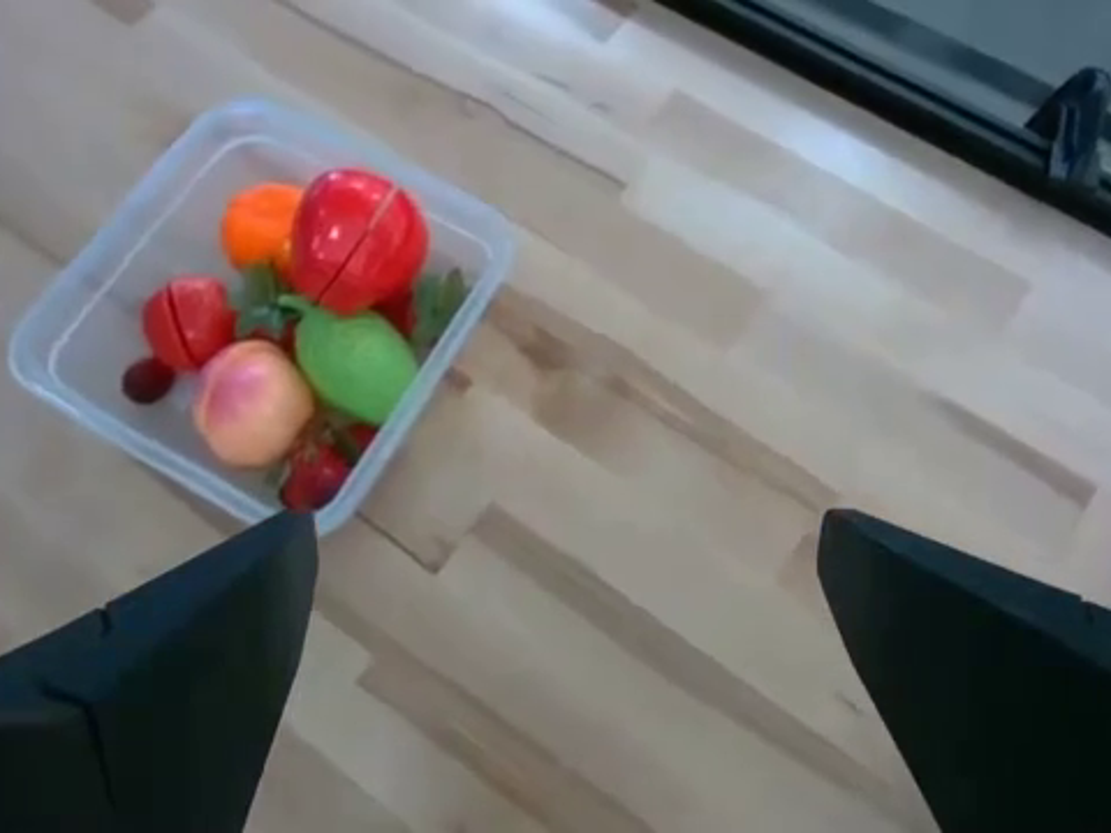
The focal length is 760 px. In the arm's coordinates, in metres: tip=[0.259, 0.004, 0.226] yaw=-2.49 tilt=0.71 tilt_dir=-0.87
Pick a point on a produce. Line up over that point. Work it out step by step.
Produce: at (253, 406)
Where the gripper would land: (569, 644)
Offset right in the picture ≈ -0.136 m
Offset up in the picture ≈ 0.097 m
Picture right, in the arm's axes = (cos(yaw), sin(yaw)) = (cos(-2.49), sin(-2.49)) = (-0.795, -0.606)
Picture up, in the arm's axes = (-sin(yaw), cos(yaw)) = (0.606, -0.795)
Move = offset right × picture right + offset up × picture up = -0.136 × (-0.795, -0.606) + 0.097 × (0.606, -0.795) = (0.167, 0.005) m
Target = tip + move = (0.259, 0.004) + (0.167, 0.005) = (0.426, 0.009) m
Distance to move = √(0.167² + 0.005²) = 0.167 m
Already lined up (within 0.02 m)? 0.167 ≥ 0.02, so no
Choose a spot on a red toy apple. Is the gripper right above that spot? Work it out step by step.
Red toy apple: at (362, 239)
Where the gripper would land: (569, 644)
Offset right in the picture ≈ -0.084 m
Offset up in the picture ≈ 0.157 m
Picture right, in the arm's axes = (cos(yaw), sin(yaw)) = (cos(-2.49), sin(-2.49)) = (-0.795, -0.606)
Picture up, in the arm's axes = (-sin(yaw), cos(yaw)) = (0.606, -0.795)
Move = offset right × picture right + offset up × picture up = -0.084 × (-0.795, -0.606) + 0.157 × (0.606, -0.795) = (0.162, -0.074) m
Target = tip + move = (0.259, 0.004) + (0.162, -0.074) = (0.421, -0.070) m
Distance to move = √(0.162² + (-0.074)²) = 0.178 m
Lined up (within 0.02 m)? 0.178 ≥ 0.02, so no
